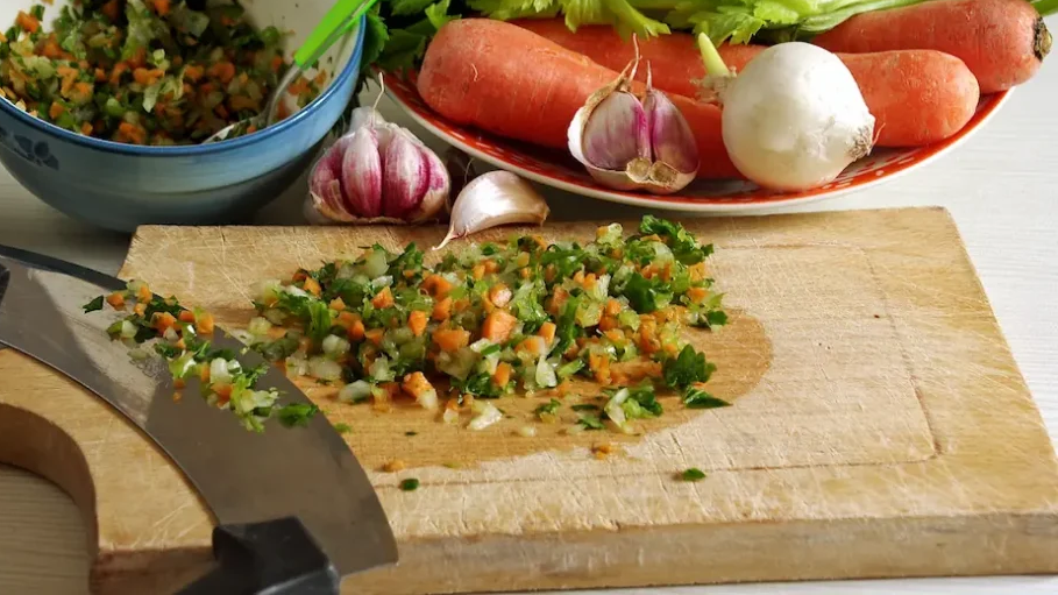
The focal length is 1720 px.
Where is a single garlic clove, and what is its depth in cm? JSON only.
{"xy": [495, 205], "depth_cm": 58.5}
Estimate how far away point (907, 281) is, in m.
0.569
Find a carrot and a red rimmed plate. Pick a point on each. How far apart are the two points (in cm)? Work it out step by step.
Carrot: at (879, 78), depth: about 61.1 cm
Red rimmed plate: at (689, 197), depth: about 59.5 cm
Offset in the image plane: about 8.2 cm
Depth offset = 61.1 - 59.5 = 1.6 cm
Total distance = sqrt(offset in the image plane^2 + depth offset^2) = sqrt(8.2^2 + 1.6^2) = 8.4 cm
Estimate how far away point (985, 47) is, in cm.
62.6
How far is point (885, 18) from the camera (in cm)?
64.5
